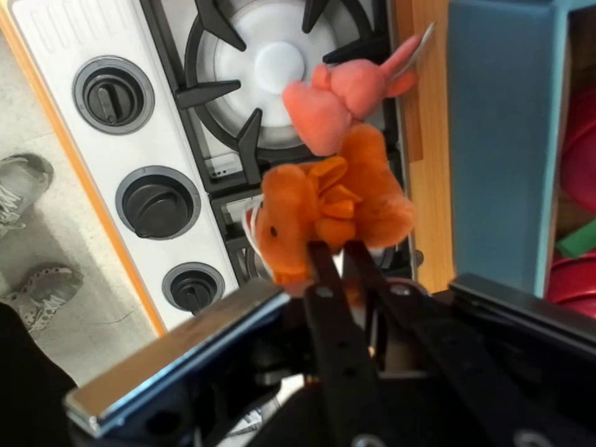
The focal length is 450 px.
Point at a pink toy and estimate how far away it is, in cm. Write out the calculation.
Position in the image: (352, 93)
Opposite edges: (296, 129), (425, 42)
Size in the image = √((425 − 296)² + (129 − 42)²) = 156 px
True size ≈ 9.1 cm
Distance from the camera = focal length × true size ÷ size in the image = 450 × 9.1 ÷ 156 = 26.2 cm
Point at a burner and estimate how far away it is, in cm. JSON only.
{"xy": [277, 67], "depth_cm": 26.9}
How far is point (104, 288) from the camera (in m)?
1.064
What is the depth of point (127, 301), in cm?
109.2
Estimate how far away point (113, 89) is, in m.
0.271
